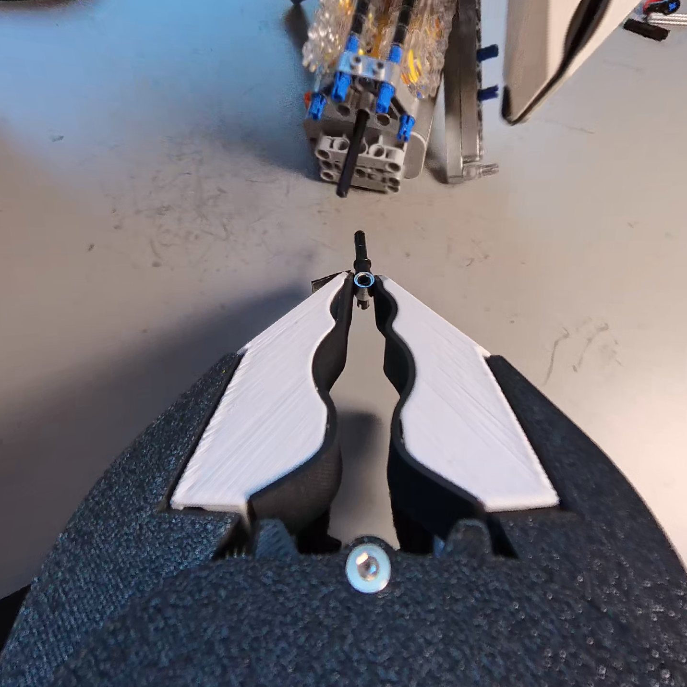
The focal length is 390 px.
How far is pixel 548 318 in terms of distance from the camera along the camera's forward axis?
165mm

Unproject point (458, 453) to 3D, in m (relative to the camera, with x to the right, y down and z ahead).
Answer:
(0.022, 0.020, 0.072)

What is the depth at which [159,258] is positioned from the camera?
18.7cm

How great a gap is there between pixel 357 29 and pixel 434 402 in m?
0.14

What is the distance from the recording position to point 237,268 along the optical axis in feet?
0.60

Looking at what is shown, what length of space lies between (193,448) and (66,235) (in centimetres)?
17.5

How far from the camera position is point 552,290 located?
168 mm

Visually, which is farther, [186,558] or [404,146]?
[404,146]

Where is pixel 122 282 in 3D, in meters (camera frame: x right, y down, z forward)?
(-0.102, -0.029, 0.185)

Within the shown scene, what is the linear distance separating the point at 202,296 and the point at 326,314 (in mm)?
92

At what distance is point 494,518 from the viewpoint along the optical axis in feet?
0.21

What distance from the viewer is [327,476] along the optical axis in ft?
0.24

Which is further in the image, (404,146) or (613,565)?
(404,146)

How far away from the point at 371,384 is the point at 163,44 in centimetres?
23.3

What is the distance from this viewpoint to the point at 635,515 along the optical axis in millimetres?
61

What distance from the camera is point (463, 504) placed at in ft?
0.21

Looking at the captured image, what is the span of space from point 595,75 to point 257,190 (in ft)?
0.64

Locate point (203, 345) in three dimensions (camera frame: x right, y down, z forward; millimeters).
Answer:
(-61, 0, 174)

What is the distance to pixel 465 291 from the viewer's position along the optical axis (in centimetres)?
17.1

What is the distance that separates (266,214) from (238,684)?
17.8 centimetres
